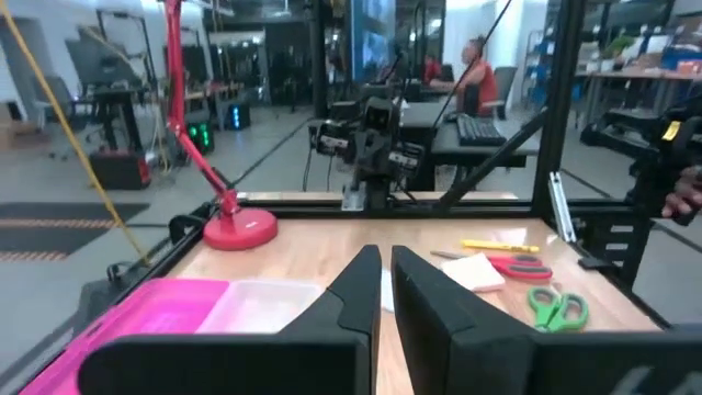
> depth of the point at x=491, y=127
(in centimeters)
Looks like 128.7 cm.
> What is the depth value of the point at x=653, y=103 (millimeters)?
Depth: 4073 mm.
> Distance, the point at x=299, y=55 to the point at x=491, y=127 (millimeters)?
My estimate is 4795 mm.
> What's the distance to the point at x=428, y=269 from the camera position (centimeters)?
The depth is 8.8 cm.
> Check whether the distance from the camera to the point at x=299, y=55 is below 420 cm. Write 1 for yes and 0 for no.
0
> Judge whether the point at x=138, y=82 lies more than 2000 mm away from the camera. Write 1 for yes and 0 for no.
1
